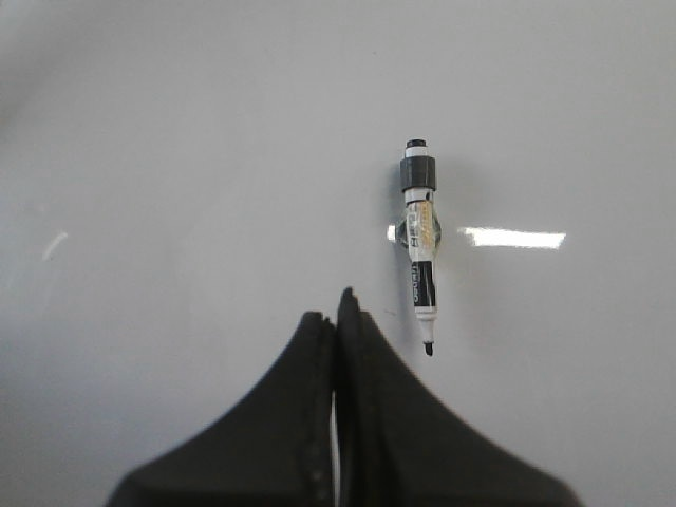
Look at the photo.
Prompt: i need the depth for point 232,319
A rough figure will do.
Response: approximately 14 in

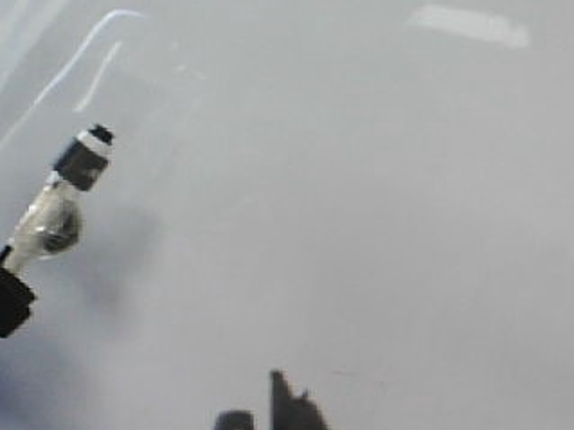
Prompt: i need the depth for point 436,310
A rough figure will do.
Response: approximately 17 in

